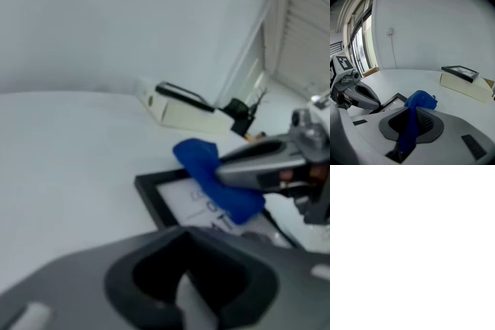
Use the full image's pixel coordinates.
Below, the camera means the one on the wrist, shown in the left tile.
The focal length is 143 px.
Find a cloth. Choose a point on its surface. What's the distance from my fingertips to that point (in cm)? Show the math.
Where the fingertips would meet: pixel (193, 221), depth ≈ 11.0 cm
Cloth: pixel (207, 171), depth ≈ 17.9 cm
Ahead = object depth - fingertip depth = 17.9 - 11.0 = 6.9 cm
Right of the fingertips ≈ 2.2 cm
Down from the fingertips ≈ -3.3 cm
Total distance = √(ahead² + right² + down²) = √(6.9² + 2.2² + (-3.3)²) = 8.0 cm
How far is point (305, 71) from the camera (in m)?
2.59
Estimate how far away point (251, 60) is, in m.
2.10
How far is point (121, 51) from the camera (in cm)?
43.4
